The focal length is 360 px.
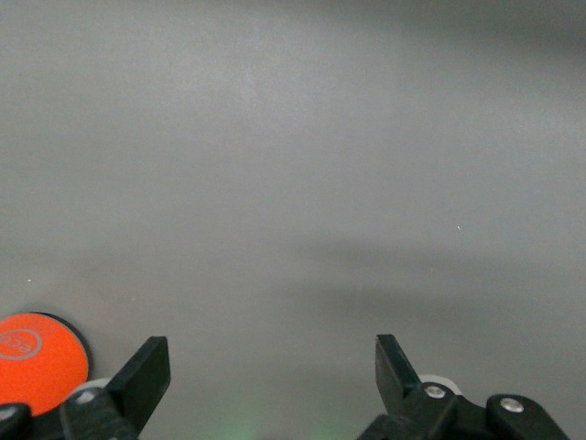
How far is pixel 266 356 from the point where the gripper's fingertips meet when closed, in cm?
48.5

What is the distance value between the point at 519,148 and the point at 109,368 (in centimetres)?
77.9

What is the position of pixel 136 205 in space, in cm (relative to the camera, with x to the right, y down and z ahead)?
(-25.8, -2.9, 57.3)

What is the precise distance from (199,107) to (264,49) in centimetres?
12.9

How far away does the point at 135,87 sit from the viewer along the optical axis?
0.54m

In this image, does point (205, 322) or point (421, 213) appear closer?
point (421, 213)

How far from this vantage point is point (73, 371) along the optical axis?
0.58 meters

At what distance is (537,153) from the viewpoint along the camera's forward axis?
52.6 centimetres

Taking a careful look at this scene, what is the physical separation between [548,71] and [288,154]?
390mm

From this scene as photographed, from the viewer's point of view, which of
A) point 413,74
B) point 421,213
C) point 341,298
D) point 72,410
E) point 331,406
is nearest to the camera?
point 72,410

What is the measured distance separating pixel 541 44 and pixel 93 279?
782 millimetres

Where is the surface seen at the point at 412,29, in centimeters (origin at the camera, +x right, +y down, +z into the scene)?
(16.6, -27.6, 50.0)

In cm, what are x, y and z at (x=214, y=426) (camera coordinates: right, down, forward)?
(-15.0, 37.5, 65.2)

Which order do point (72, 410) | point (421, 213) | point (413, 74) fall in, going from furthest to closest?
point (421, 213), point (413, 74), point (72, 410)

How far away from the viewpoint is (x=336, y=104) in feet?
1.72

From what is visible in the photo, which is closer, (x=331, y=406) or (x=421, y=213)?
(x=421, y=213)

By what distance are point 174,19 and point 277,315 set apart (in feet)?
1.59

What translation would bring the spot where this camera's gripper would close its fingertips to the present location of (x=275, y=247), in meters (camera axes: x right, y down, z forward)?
(-0.023, -0.025, 0.411)

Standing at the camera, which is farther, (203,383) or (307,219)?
(203,383)

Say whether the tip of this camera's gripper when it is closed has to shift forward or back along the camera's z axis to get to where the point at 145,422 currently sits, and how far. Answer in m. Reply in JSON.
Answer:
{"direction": "back", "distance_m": 0.036}

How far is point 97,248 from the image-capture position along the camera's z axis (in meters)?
0.59

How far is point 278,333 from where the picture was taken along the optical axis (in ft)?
1.99

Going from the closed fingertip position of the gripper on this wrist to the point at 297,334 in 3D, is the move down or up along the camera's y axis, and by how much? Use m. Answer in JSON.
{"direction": "down", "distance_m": 0.126}

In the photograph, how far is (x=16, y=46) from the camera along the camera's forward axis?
0.53 metres

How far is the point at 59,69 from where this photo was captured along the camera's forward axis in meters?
0.54

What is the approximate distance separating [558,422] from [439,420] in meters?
0.73

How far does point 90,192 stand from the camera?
0.57 metres
